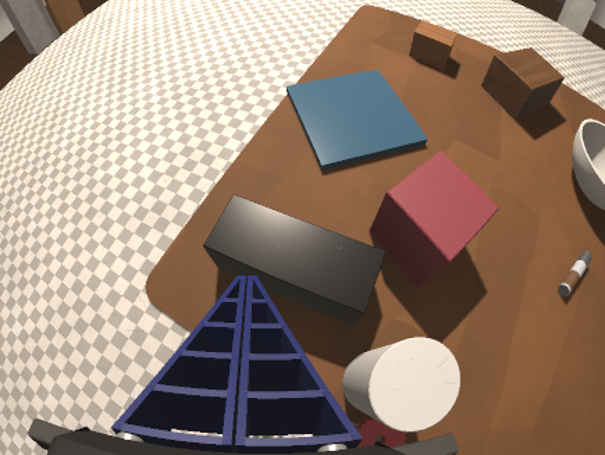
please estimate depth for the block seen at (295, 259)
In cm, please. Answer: The z-distance from the camera to the block seen at (295, 259) is 15.3 cm.
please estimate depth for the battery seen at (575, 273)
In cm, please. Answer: The z-distance from the camera to the battery seen at (575, 273) is 17.3 cm.
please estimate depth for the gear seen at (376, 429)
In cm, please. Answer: The z-distance from the camera to the gear seen at (376, 429) is 14.2 cm.
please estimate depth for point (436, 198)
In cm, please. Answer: The z-distance from the camera to point (436, 198) is 15.5 cm.
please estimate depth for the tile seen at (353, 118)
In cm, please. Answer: The z-distance from the camera to the tile seen at (353, 118) is 23.2 cm.
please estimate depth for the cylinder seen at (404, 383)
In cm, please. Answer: The z-distance from the camera to the cylinder seen at (404, 383) is 10.1 cm.
